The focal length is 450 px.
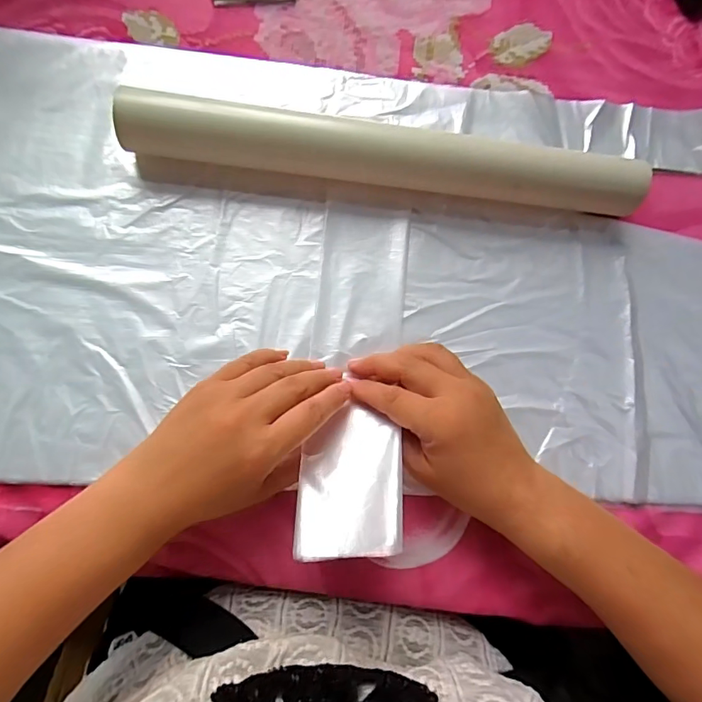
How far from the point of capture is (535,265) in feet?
1.10

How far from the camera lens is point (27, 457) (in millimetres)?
283

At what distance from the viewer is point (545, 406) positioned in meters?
0.32

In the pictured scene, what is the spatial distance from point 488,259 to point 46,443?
1.066 ft

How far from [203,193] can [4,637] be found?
0.27 m

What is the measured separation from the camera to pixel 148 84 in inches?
12.24

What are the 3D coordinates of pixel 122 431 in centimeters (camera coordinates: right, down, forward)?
(-14.9, 5.2, 29.3)

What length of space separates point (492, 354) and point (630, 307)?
11.2 cm

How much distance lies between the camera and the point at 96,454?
289 mm

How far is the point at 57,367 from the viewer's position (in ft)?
0.96

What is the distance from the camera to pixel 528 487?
261 millimetres

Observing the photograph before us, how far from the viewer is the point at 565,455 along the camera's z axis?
319 mm

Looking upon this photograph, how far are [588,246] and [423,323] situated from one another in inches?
5.58

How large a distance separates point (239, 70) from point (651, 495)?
425 millimetres

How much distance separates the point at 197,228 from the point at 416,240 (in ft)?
0.51

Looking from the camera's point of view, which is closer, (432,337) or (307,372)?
(307,372)

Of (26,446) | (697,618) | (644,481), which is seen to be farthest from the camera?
(644,481)

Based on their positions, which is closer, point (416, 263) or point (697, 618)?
point (697, 618)

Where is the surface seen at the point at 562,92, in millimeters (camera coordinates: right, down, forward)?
(168, -205, 356)

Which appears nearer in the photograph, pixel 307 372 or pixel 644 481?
pixel 307 372

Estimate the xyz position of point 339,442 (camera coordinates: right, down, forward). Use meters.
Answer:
(-0.007, 0.057, 0.280)

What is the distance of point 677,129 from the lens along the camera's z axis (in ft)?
1.17

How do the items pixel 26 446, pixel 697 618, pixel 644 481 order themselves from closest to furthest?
pixel 697 618
pixel 26 446
pixel 644 481
